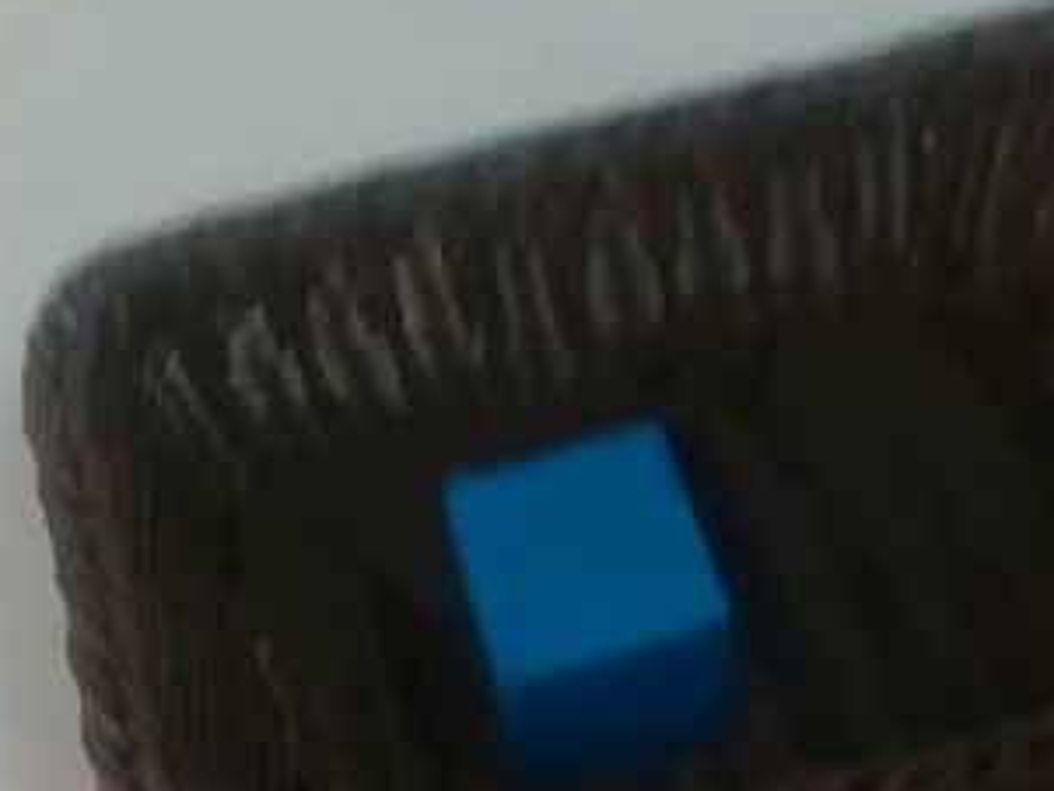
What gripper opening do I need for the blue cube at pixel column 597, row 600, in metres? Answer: 0.050 metres
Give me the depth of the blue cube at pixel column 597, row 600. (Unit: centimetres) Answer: 43.9 centimetres
